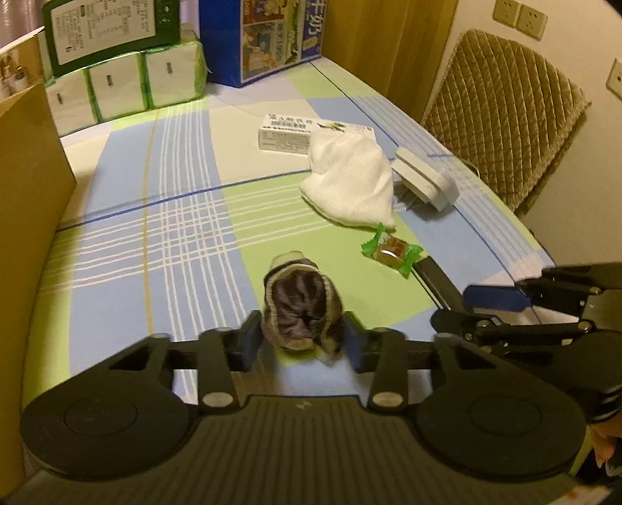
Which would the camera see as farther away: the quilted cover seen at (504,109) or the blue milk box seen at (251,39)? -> quilted cover
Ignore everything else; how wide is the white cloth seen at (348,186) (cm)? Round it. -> 7
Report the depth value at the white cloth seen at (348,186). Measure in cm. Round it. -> 24
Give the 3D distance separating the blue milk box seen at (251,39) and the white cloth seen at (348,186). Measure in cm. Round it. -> 33
